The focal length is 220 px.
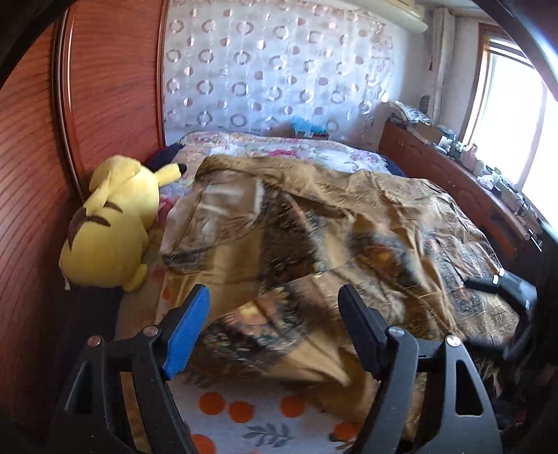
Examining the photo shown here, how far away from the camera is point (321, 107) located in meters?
1.810

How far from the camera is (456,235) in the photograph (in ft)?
1.113

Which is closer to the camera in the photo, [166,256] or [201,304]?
[201,304]

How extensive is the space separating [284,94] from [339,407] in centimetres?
213.7

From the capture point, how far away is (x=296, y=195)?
0.915 ft

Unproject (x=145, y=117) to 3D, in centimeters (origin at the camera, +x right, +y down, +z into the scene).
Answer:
(-60.6, -55.5, 77.6)

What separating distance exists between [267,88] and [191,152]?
1234 mm

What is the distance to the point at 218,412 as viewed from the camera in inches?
5.01

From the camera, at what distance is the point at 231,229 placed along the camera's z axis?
0.776 ft

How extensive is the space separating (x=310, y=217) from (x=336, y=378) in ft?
0.611

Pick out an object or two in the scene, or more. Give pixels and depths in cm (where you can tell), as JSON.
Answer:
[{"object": "wooden sideboard", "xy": [464, 185]}, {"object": "white curtain", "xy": [272, 70], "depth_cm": 152.0}, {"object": "yellow plush toy", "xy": [112, 227], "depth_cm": 36.5}, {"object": "bright window", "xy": [512, 105]}, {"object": "bed", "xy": [265, 423]}, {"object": "golden-brown patterned cloth", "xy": [349, 224], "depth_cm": 29.4}]

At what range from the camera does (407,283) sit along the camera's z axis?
234mm

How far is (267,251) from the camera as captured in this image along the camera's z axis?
0.227 meters

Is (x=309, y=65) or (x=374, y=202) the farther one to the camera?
(x=309, y=65)

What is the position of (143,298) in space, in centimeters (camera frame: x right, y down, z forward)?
(-30.6, 15.0, 42.6)

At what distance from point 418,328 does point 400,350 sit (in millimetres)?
186

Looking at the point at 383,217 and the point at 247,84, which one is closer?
the point at 383,217

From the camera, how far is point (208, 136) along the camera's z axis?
1176 millimetres
